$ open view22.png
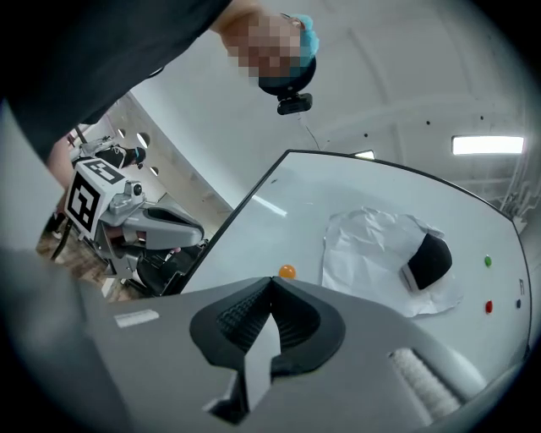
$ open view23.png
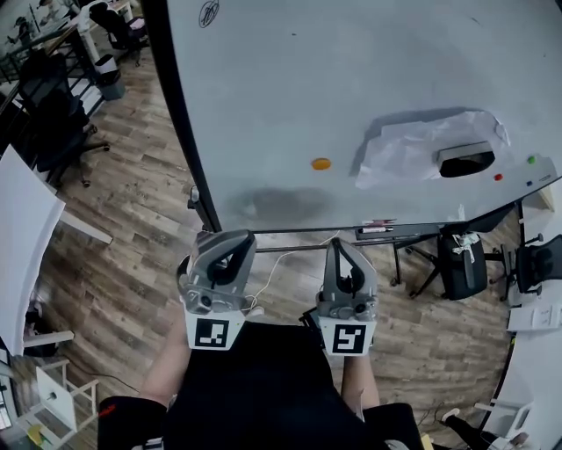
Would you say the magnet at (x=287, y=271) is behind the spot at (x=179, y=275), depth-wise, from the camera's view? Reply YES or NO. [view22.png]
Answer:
NO.
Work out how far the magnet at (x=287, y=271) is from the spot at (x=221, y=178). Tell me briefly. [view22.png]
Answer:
Around 107.1 inches, point to point.
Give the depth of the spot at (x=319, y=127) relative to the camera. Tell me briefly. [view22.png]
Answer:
About 76.5 inches.
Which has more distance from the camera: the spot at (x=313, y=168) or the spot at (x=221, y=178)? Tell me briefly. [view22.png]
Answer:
I think the spot at (x=221, y=178).
